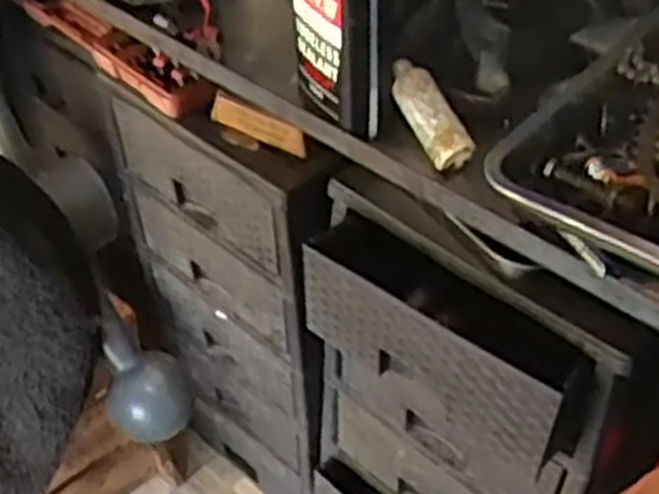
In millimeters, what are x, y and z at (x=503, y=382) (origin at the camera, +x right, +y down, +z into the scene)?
(158, 123, 859)

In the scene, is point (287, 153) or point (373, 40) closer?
point (373, 40)

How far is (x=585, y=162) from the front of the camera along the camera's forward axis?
0.758 metres

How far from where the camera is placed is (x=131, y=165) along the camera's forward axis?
1259mm

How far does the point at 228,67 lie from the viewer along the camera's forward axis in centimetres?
97.5

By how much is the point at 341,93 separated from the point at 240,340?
53.9 cm

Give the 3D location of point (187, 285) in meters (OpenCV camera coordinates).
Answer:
(-0.206, 0.055, 1.347)

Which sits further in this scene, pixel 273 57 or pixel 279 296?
pixel 279 296

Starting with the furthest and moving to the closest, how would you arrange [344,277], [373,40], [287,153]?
1. [287,153]
2. [344,277]
3. [373,40]

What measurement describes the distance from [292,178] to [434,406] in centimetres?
29.3

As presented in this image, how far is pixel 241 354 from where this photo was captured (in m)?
1.336

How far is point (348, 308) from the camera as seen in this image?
3.197 feet

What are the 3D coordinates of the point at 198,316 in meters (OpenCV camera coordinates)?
(-0.195, 0.104, 1.383)

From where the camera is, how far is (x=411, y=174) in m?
0.843

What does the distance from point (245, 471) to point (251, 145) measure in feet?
2.461

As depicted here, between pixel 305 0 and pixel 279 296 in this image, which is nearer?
pixel 305 0

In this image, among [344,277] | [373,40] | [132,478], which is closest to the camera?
[373,40]

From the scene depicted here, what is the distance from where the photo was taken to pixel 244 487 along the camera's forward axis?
5.220 feet

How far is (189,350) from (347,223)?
54.2 cm

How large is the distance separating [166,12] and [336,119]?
28.0cm

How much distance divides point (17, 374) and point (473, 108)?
28.32 inches

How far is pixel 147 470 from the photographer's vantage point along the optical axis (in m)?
1.579

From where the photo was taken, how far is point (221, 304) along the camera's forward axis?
1290 millimetres
